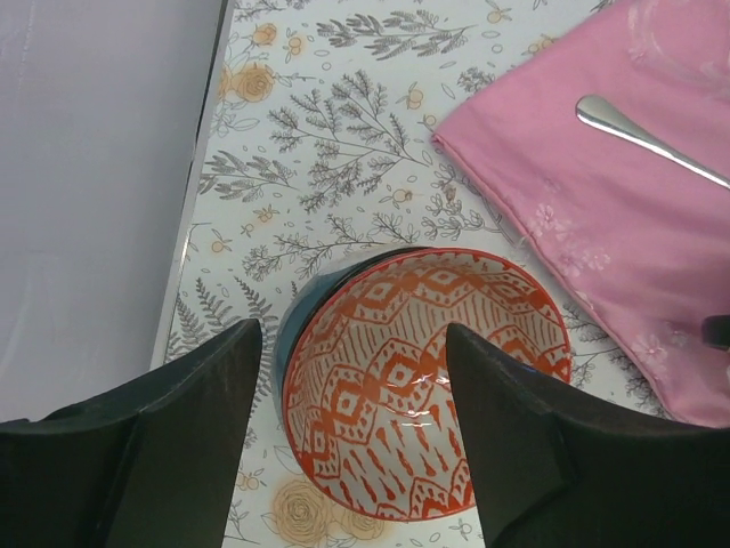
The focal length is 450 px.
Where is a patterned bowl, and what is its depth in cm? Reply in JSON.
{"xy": [371, 427], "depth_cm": 21.3}
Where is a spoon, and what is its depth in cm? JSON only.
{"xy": [594, 111], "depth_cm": 27.2}
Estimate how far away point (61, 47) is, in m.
0.247
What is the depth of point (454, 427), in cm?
21.6
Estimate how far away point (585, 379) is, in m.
0.263
